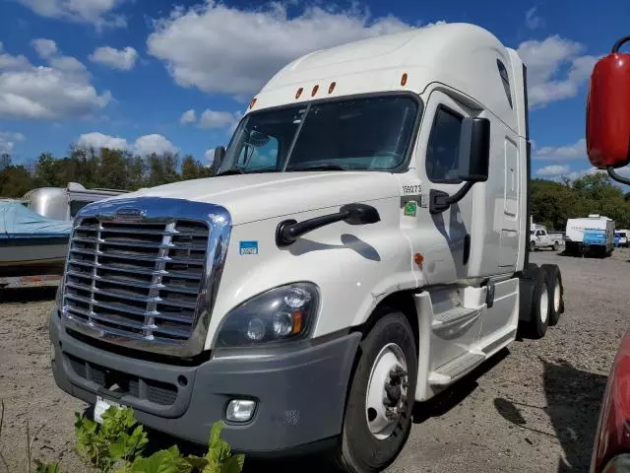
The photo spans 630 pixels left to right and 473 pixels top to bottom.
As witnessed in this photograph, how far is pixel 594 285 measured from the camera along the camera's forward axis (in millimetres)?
15969

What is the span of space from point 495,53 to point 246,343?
465 cm

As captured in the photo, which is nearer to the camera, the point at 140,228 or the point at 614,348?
the point at 140,228

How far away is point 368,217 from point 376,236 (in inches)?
14.9

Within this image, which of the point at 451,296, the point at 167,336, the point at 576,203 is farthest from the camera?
the point at 576,203

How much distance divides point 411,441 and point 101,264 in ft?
8.62

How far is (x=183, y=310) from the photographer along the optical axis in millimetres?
2936

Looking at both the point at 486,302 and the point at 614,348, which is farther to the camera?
the point at 614,348

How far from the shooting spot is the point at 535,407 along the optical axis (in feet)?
15.9

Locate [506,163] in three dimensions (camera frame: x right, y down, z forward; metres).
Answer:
(2.20, -0.84, 6.02)

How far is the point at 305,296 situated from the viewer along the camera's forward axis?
113 inches

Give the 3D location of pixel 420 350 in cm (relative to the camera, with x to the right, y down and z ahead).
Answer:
(80, 86, 397)

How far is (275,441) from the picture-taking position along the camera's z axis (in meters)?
2.77

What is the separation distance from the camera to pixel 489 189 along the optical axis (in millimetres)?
5395

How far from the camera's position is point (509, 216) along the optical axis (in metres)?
6.09

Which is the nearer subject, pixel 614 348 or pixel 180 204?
pixel 180 204

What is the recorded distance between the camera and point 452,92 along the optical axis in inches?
184

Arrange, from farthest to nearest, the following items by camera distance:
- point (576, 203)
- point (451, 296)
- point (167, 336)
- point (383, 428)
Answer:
point (576, 203), point (451, 296), point (383, 428), point (167, 336)

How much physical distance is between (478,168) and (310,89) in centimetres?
182

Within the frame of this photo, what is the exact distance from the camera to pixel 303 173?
4.07 m

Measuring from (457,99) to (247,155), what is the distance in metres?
2.01

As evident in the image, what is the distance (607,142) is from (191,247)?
82.7 inches

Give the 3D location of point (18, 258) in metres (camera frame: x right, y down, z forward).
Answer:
(-5.63, 0.42, 9.96)
